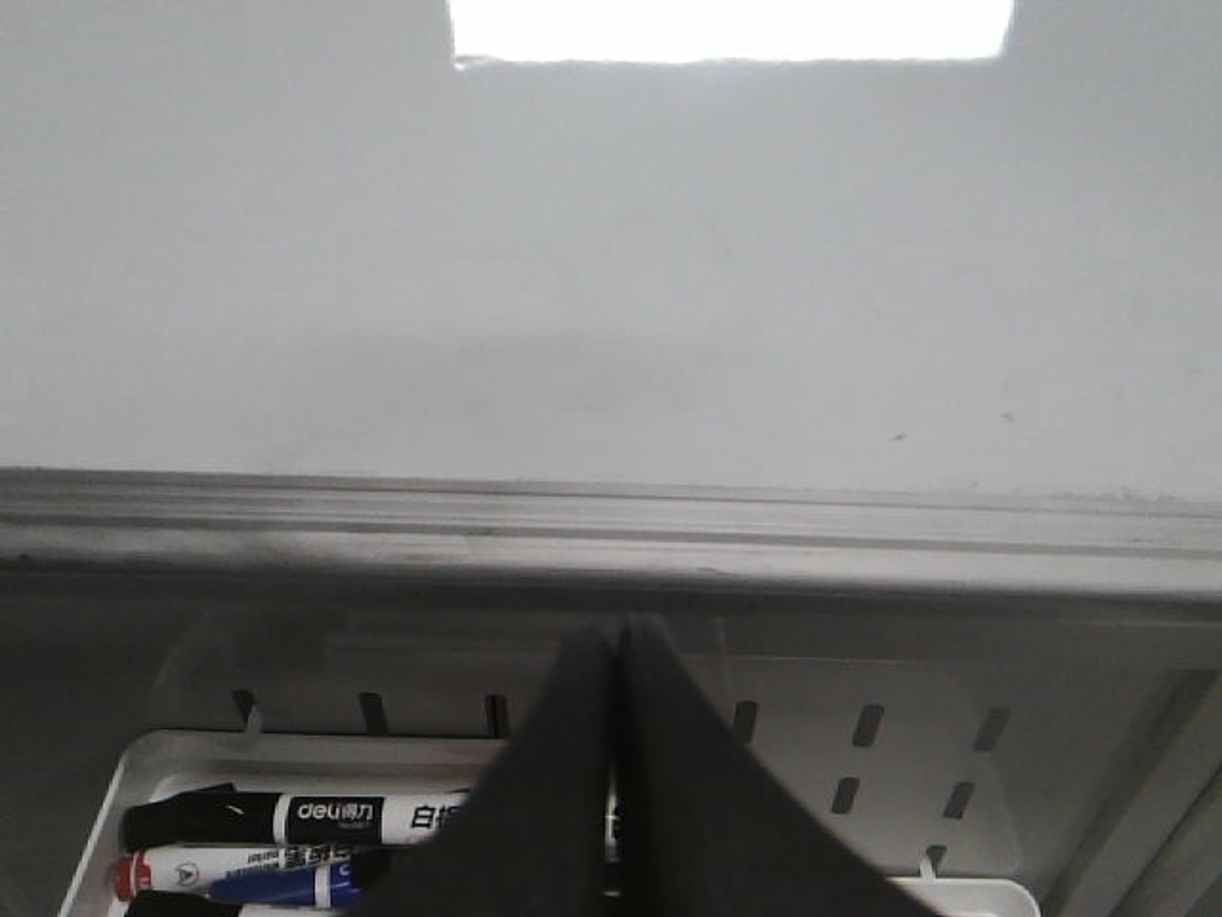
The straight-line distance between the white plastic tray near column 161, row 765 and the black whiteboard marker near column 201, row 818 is 2.7 cm.
